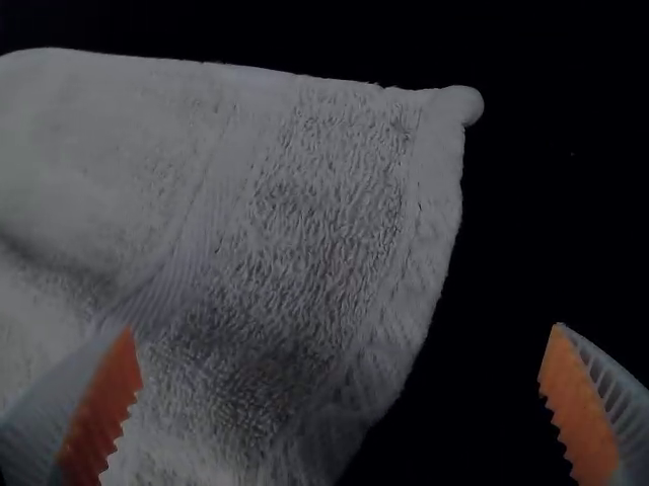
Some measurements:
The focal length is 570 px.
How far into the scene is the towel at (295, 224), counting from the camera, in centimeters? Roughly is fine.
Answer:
15 centimeters.
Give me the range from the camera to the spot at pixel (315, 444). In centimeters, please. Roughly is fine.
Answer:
About 13 centimeters.
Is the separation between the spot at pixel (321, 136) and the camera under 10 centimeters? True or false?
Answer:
False
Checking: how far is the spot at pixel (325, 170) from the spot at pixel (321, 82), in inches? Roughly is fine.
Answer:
Close to 1 inch.
